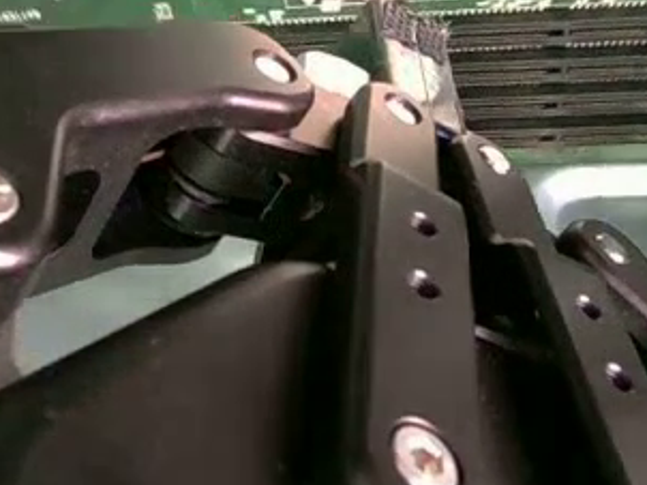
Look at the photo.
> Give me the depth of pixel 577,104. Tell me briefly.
Pixel 577,104 has a depth from the camera of 0.208 meters.
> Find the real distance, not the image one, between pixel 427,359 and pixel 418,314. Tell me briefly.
The 3D distance between pixel 427,359 and pixel 418,314 comes to 0.006 meters.
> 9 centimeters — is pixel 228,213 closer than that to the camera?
no
